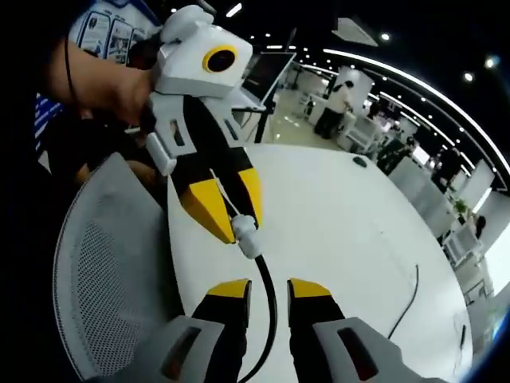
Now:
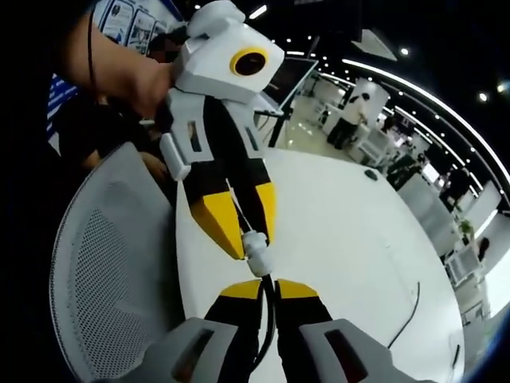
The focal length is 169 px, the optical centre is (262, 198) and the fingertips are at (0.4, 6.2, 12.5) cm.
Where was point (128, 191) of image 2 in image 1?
[119, 197]
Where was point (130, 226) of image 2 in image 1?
[124, 233]
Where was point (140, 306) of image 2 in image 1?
[141, 309]
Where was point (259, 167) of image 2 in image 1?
[240, 155]
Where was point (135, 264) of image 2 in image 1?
[133, 270]
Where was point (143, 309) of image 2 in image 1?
[144, 315]
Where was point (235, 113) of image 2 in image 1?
[213, 108]
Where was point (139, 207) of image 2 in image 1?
[132, 214]
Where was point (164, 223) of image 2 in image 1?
[157, 228]
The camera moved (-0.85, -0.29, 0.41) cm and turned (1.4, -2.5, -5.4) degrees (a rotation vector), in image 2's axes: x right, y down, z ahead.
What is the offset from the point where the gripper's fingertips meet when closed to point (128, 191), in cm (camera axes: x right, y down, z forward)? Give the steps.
Same point in image 1: (119, 197)
Lens distortion: too large to triangulate
Estimated depth ≈ 20.5 cm
Right of the camera ≈ -21.1 cm
Down from the camera ≈ -1.1 cm
Offset = (right, down, depth) - fingertips = (-21.1, -1.1, 20.5) - (0.4, 6.2, 12.5) = (-21.5, -7.3, 8.0) cm
Between the fingers? no
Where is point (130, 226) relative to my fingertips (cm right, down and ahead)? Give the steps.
Same point in image 1: (124, 233)
Lens distortion: too large to triangulate
Estimated depth ≈ 19.6 cm
Right of the camera ≈ -20.0 cm
Down from the camera ≈ 4.3 cm
Offset = (right, down, depth) - fingertips = (-20.0, 4.3, 19.6) - (0.4, 6.2, 12.5) = (-20.4, -1.9, 7.1) cm
Between the fingers? no
